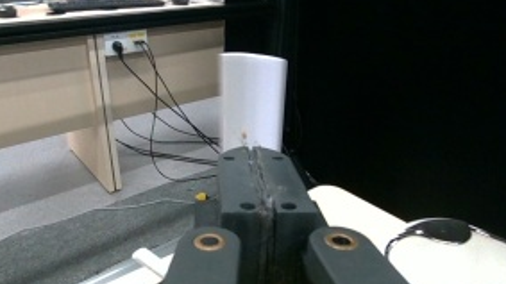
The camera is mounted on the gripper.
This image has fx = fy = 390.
- Does the white post at (253,102) stretch wider than 2 inches?
- No.
- Can you tell how far the white post at (253,102) is from the camera? Round it.
- 5 inches.
